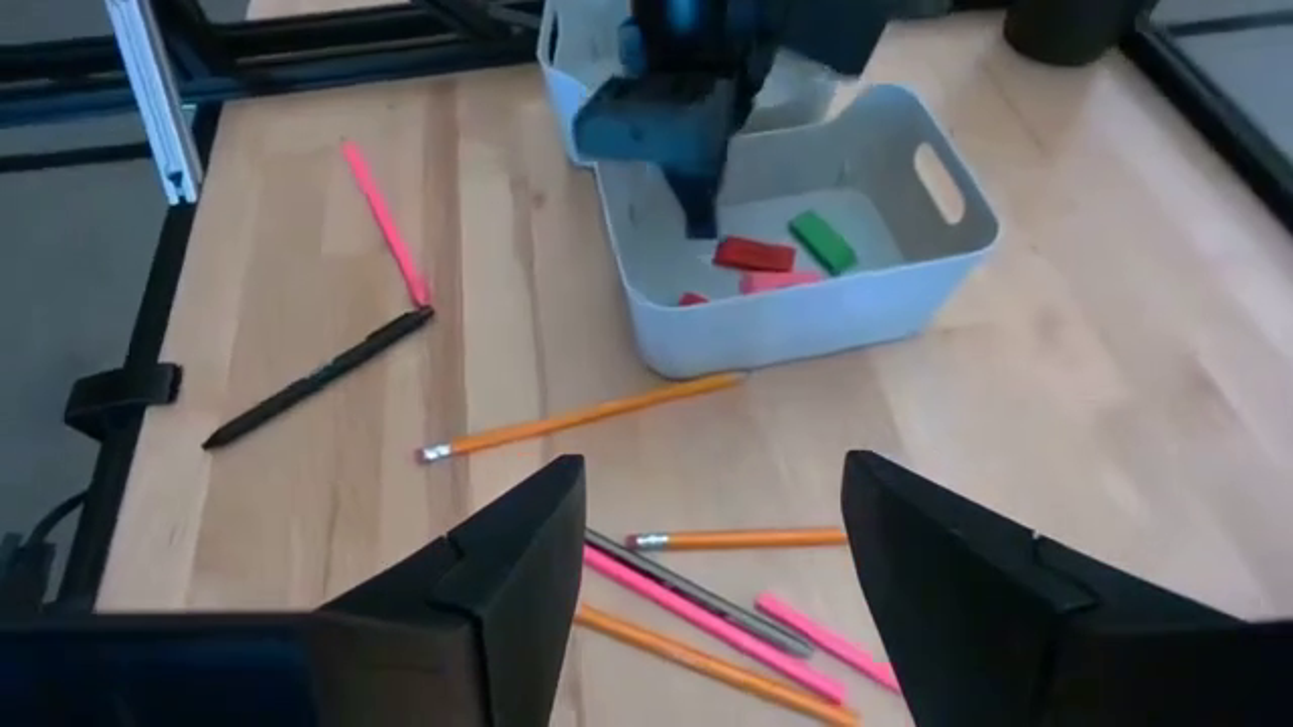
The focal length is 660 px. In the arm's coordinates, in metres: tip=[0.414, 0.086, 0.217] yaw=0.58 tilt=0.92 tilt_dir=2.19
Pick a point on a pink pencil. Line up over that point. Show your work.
Pink pencil: at (603, 564)
Spot straight below the gripper: (697, 666)
Gap right in the picture ≈ -0.046 m
Gap up in the picture ≈ 0.045 m
Picture right, in the arm's axes = (cos(yaw), sin(yaw)) = (cos(0.58), sin(0.58)) = (0.836, 0.548)
Picture up, in the arm's axes = (-sin(yaw), cos(yaw)) = (-0.548, 0.836)
Move = gap right × picture right + gap up × picture up = -0.046 × (0.836, 0.548) + 0.045 × (-0.548, 0.836) = (-0.063, 0.012) m
Goal = tip + move = (0.414, 0.086) + (-0.063, 0.012) = (0.351, 0.098) m
Distance to move = √((-0.063)² + 0.012²) = 0.064 m
Lined up before moving (within 0.02 m)? 0.064 ≥ 0.02, so no
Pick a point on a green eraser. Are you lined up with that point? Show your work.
Green eraser: at (815, 233)
Spot straight below the gripper: (697, 666)
Gap right in the picture ≈ 0.084 m
Gap up in the picture ≈ 0.254 m
Picture right, in the arm's axes = (cos(yaw), sin(yaw)) = (cos(0.58), sin(0.58)) = (0.836, 0.548)
Picture up, in the arm's axes = (-sin(yaw), cos(yaw)) = (-0.548, 0.836)
Move = gap right × picture right + gap up × picture up = 0.084 × (0.836, 0.548) + 0.254 × (-0.548, 0.836) = (-0.069, 0.258) m
Goal = tip + move = (0.414, 0.086) + (-0.069, 0.258) = (0.345, 0.344) m
Distance to move = √((-0.069)² + 0.258²) = 0.267 m
Lined up (within 0.02 m)? 0.267 ≥ 0.02, so no
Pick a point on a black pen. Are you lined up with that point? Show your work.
Black pen: at (411, 322)
Spot straight below the gripper: (697, 666)
Gap right in the picture ≈ -0.166 m
Gap up in the picture ≈ 0.190 m
Picture right, in the arm's axes = (cos(yaw), sin(yaw)) = (cos(0.58), sin(0.58)) = (0.836, 0.548)
Picture up, in the arm's axes = (-sin(yaw), cos(yaw)) = (-0.548, 0.836)
Move = gap right × picture right + gap up × picture up = -0.166 × (0.836, 0.548) + 0.190 × (-0.548, 0.836) = (-0.243, 0.068) m
Goal = tip + move = (0.414, 0.086) + (-0.243, 0.068) = (0.171, 0.154) m
Distance to move = √((-0.243)² + 0.068²) = 0.252 m
Lined up (within 0.02 m)? 0.252 ≥ 0.02, so no
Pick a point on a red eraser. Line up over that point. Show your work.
Red eraser: at (742, 253)
Spot straight below the gripper: (697, 666)
Gap right in the picture ≈ 0.037 m
Gap up in the picture ≈ 0.239 m
Picture right, in the arm's axes = (cos(yaw), sin(yaw)) = (cos(0.58), sin(0.58)) = (0.836, 0.548)
Picture up, in the arm's axes = (-sin(yaw), cos(yaw)) = (-0.548, 0.836)
Move = gap right × picture right + gap up × picture up = 0.037 × (0.836, 0.548) + 0.239 × (-0.548, 0.836) = (-0.100, 0.220) m
Goal = tip + move = (0.414, 0.086) + (-0.100, 0.220) = (0.314, 0.306) m
Distance to move = √((-0.100)² + 0.220²) = 0.242 m
Lined up before moving (within 0.02 m)? 0.242 ≥ 0.02, so no
